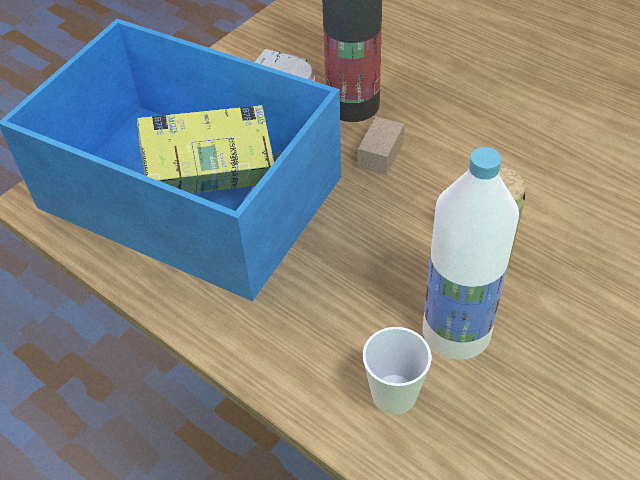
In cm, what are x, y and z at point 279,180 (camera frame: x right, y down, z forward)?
(-5.1, -7.5, 101.7)

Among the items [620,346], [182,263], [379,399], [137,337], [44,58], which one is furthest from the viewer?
[44,58]

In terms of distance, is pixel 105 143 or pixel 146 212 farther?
pixel 105 143

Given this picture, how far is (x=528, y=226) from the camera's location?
114.3 centimetres

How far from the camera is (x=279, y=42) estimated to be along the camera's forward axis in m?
1.440

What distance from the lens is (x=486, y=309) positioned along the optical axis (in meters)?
0.932

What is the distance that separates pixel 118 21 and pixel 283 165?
1.318 feet

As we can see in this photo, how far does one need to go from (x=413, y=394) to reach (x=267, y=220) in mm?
287

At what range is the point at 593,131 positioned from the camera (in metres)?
1.263

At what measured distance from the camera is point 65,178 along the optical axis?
1090 mm

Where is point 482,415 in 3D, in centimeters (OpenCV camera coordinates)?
(19.4, 21.0, 95.8)

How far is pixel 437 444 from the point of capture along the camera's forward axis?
3.074ft

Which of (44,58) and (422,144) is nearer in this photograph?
(422,144)

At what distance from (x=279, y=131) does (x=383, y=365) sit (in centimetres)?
41.2

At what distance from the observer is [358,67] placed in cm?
121.4

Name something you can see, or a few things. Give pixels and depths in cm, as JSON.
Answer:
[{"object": "bottle", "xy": [469, 258], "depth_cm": 85.3}, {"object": "cup", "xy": [396, 365], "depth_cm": 98.0}]

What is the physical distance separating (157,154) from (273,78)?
19.8cm

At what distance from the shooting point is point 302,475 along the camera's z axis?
1637 mm
